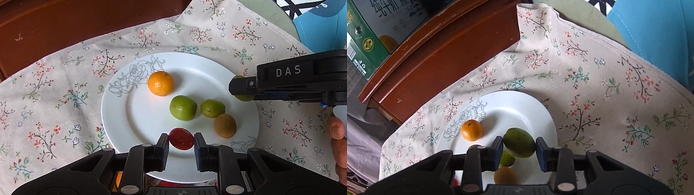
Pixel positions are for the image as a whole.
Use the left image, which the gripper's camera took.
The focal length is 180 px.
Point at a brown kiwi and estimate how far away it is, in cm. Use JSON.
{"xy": [225, 125], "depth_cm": 19.5}
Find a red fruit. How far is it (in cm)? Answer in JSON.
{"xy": [181, 139], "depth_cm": 14.0}
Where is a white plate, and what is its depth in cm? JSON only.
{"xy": [115, 110], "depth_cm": 19.9}
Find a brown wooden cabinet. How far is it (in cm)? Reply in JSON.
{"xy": [86, 7], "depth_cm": 23.5}
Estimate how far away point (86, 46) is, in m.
0.267
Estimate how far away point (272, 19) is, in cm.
26.7
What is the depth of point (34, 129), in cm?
17.0
